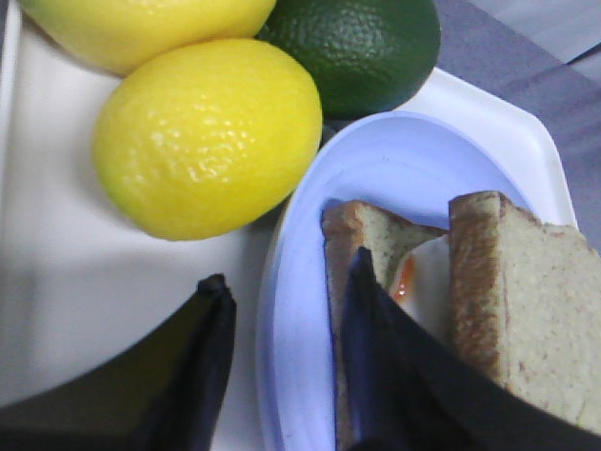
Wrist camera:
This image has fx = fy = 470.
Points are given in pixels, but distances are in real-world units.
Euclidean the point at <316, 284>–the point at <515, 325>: 78 millimeters
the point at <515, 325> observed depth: 157 millimeters
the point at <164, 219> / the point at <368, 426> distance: 74 millimeters
